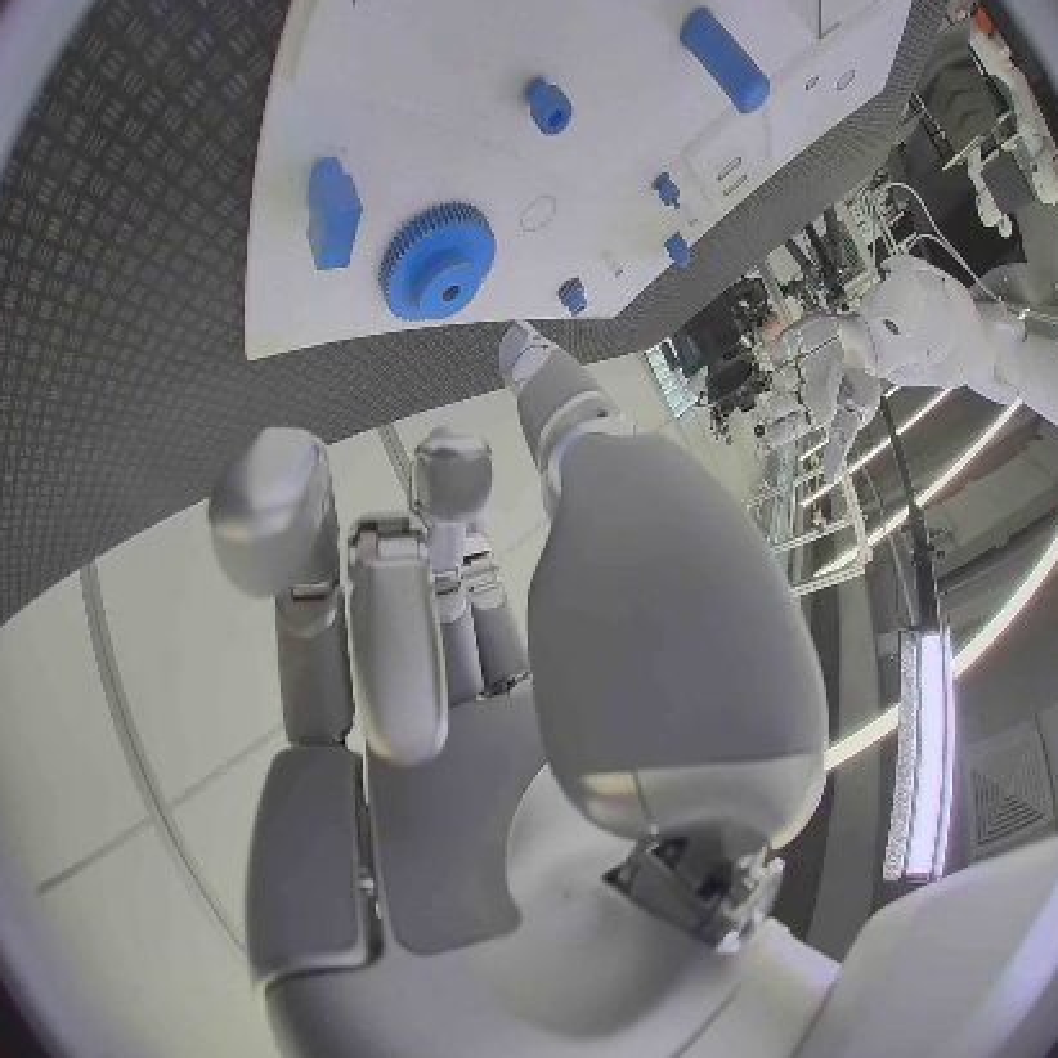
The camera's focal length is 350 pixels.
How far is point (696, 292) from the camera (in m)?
0.536
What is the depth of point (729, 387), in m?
1.743
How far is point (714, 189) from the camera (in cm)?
23.3
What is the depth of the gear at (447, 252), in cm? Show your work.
True span ≈ 5.8 cm
Endpoints: (390, 310), (483, 218)
Span in the image = sqrt((483 - 390)^2 + (310 - 218)^2) = 131 px
Depth = focal length * true span / span in the image = 350 * 5.8 / 131 = 15.5 cm
